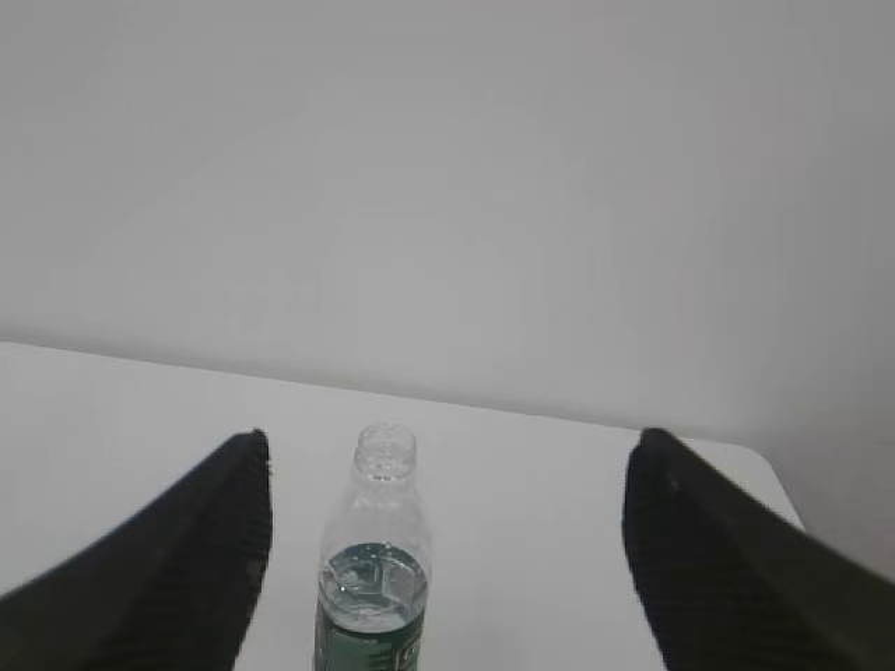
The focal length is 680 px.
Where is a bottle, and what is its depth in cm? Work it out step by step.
Position in the image: (374, 573)
Opposite edges: (322, 545), (429, 550)
Apparent size = sqrt((429 - 322)^2 + (550 - 545)^2) = 107 px
True size: about 5.4 cm
Depth = focal length * true size / apparent size = 680 * 5.4 / 107 = 34.3 cm
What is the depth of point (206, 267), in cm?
62.9
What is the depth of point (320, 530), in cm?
49.6
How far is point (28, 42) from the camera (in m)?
0.539
